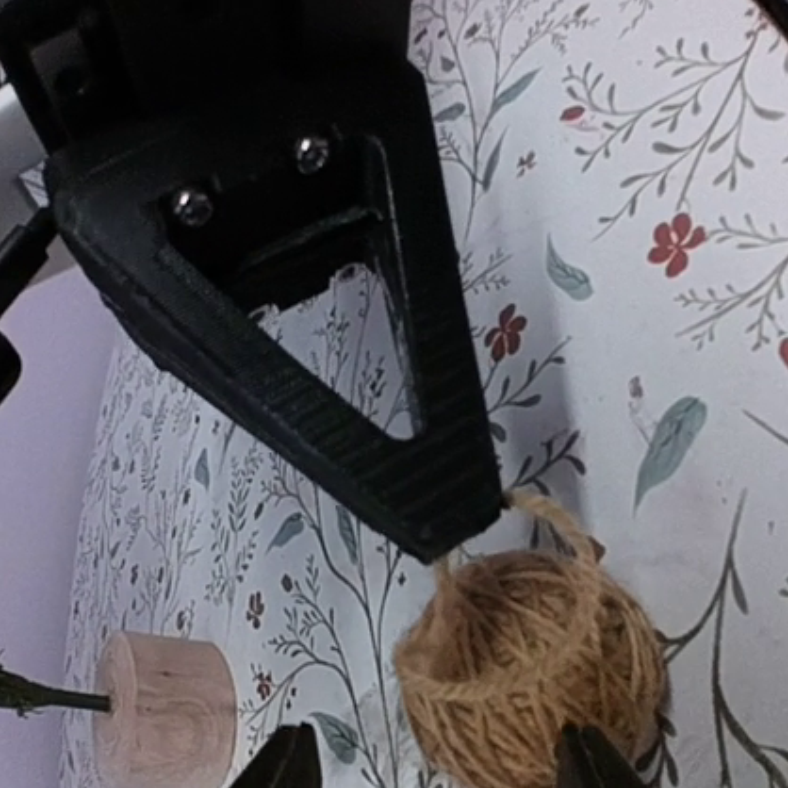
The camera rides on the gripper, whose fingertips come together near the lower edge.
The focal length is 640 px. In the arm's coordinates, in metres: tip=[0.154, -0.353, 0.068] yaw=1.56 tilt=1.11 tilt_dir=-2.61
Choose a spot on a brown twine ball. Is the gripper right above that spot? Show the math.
Brown twine ball: pixel (526, 645)
Going straight down, the gripper lands at: (528, 745)
Error right in the image ≈ 0.000 m
Error up in the image ≈ 0.019 m
Image right, in the arm's axes = (cos(yaw), sin(yaw)) = (cos(1.56), sin(1.56)) = (0.011, 1.000)
Image up, in the arm's axes = (-sin(yaw), cos(yaw)) = (-1.000, 0.011)
Move = error right × image right + error up × image up = 0.000 × (0.011, 1.000) + 0.019 × (-1.000, 0.011) = (-0.019, 0.000) m
Goal = tip + move = (0.154, -0.353) + (-0.019, 0.000) = (0.135, -0.353) m
Distance to move = √((-0.019)² + 0.000²) = 0.019 m
Lined up (within 0.02 m)? 0.019 < 0.02, so yes
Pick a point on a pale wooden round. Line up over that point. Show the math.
Pale wooden round: pixel (166, 734)
Going straight down, the gripper lands at: (528, 745)
Error right in the image ≈ -0.200 m
Error up in the image ≈ -0.013 m
Image right, in the arm's axes = (cos(yaw), sin(yaw)) = (cos(1.56), sin(1.56)) = (0.011, 1.000)
Image up, in the arm's axes = (-sin(yaw), cos(yaw)) = (-1.000, 0.011)
Move = error right × image right + error up × image up = -0.200 × (0.011, 1.000) + (-0.013) × (-1.000, 0.011) = (0.011, -0.200) m
Goal = tip + move = (0.154, -0.353) + (0.011, -0.200) = (0.165, -0.553) m
Distance to move = √(0.011² + (-0.200)²) = 0.200 m
Lined up before moving (within 0.02 m)? 0.200 ≥ 0.02, so no
